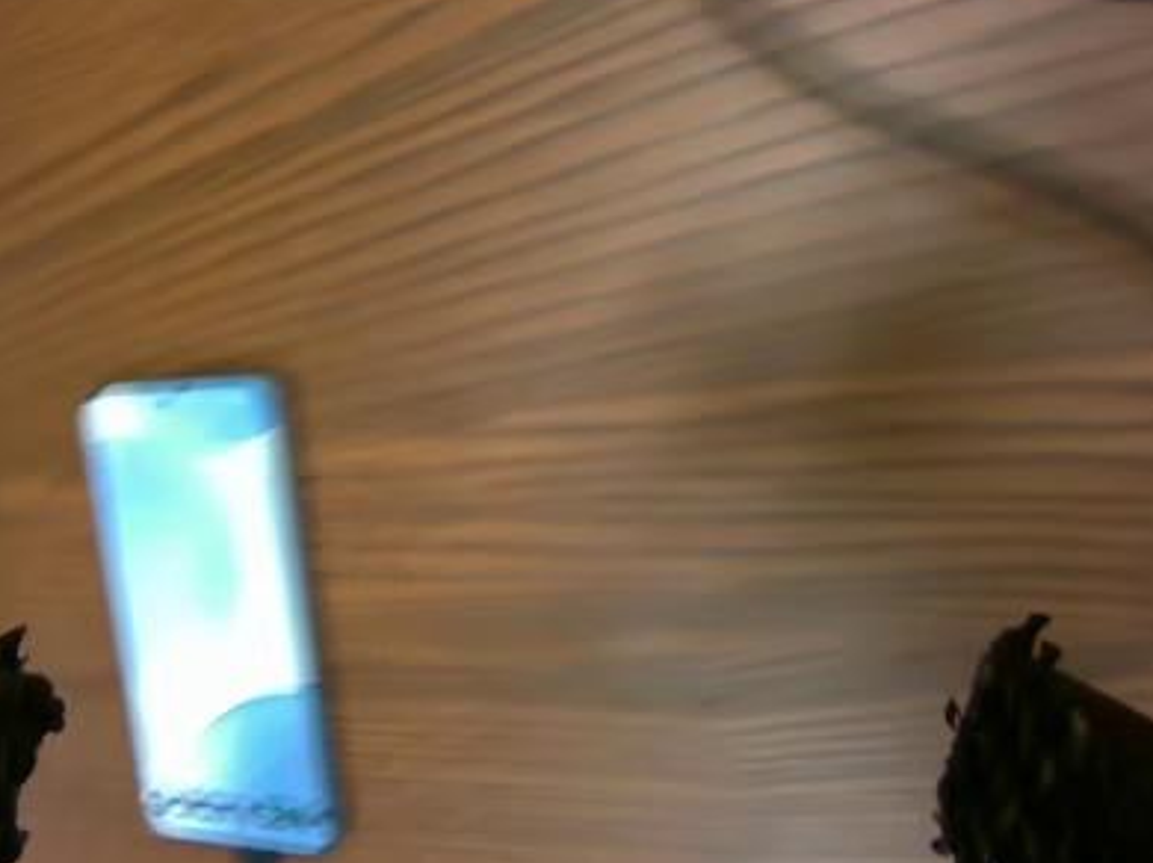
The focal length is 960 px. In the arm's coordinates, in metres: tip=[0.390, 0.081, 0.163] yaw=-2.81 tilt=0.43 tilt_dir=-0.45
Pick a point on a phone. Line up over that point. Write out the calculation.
Phone: at (187, 435)
Where the gripper would land: (708, 395)
Offset right in the image ≈ -0.162 m
Offset up in the image ≈ -0.023 m
Image right, in the arm's axes = (cos(yaw), sin(yaw)) = (cos(-2.81), sin(-2.81)) = (-0.946, -0.326)
Image up, in the arm's axes = (-sin(yaw), cos(yaw)) = (0.326, -0.946)
Move = offset right * image right + offset up * image up = -0.162 * (-0.946, -0.326) + (-0.023) * (0.326, -0.946) = (0.146, 0.075) m
Target = tip + move = (0.390, 0.081) + (0.146, 0.075) = (0.536, 0.156) m
Distance to move = sqrt(0.146^2 + 0.075^2) = 0.164 m
Lined up before moving (within 0.02 m)? 0.164 >= 0.02, so no
